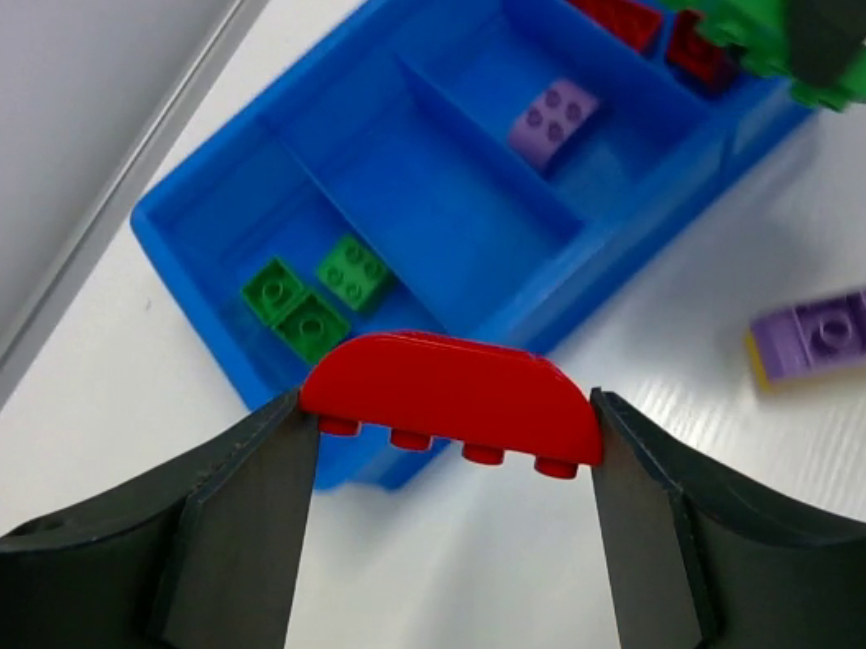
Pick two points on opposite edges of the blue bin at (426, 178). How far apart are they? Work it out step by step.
Real span ≈ 20.6 cm
Edge pixels: (338, 26), (589, 315)
Span in the image = √((589 − 338)² + (315 − 26)²) = 383 px
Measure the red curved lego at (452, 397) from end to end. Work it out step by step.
Real span ≈ 5.9 cm
Edge pixels: (312, 371), (598, 425)
Span in the image = √((598 − 312)² + (425 − 371)²) = 291 px
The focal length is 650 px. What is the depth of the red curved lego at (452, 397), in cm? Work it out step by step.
Depth = focal length × real span / span in the image = 650 × 5.9 / 291 = 13.2 cm
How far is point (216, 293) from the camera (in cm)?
35.0
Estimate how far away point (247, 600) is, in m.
0.102
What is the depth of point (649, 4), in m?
0.401
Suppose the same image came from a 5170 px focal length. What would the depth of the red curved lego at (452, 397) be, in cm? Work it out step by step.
Depth = focal length × real span / span in the image = 5170 × 5.9 / 291 = 104.8 cm
